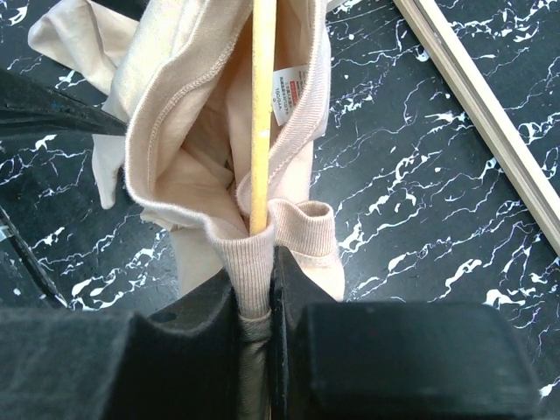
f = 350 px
Operator: Checking: how far is pixel [423, 138] from my camera right now in meters? Just the number.
Robot: 0.412
Operator: Ranking pixel [359, 226] and pixel [189, 16] by distance from the camera, which comes out farther?
Robot: pixel [359, 226]
Operator: what depth is pixel [531, 213] at
(Unit: meters) Just the number.
Robot: 0.412
Operator: depth from camera for pixel [168, 254]
(Unit: meters) Just the number.
Robot: 0.391
Operator: So how far away from us is pixel [90, 78] in this picture in meters? Just the number.
Robot: 0.365
